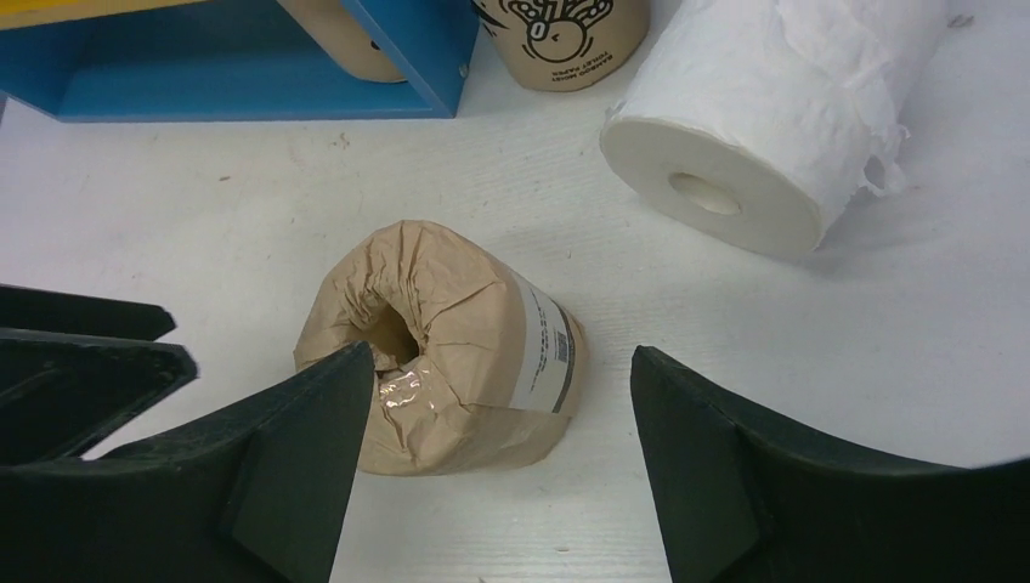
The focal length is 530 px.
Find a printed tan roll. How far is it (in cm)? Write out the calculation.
Pixel: (477, 343)
Opposite edges: (361, 469), (508, 268)
Size in pixels = sqrt((508 - 361)^2 + (469 - 268)^2) = 249 px
Physical size ≈ 10.0 cm
Depth = focal length * physical size / size in pixels = 530 * 10.0 / 249 = 21.3 cm
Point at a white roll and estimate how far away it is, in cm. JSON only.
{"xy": [752, 128], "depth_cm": 19.3}
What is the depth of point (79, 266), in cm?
50.5
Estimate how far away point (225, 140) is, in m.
0.47
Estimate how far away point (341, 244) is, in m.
0.39
